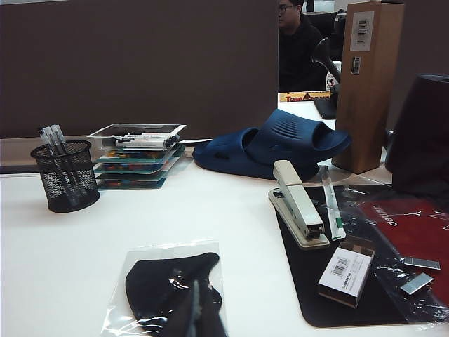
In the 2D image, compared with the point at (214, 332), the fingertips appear higher.
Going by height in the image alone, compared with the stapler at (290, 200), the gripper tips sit lower.
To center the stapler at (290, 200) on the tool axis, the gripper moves 8.9 cm right and 18.9 cm down.
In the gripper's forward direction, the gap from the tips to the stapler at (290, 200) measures 29.3 cm.
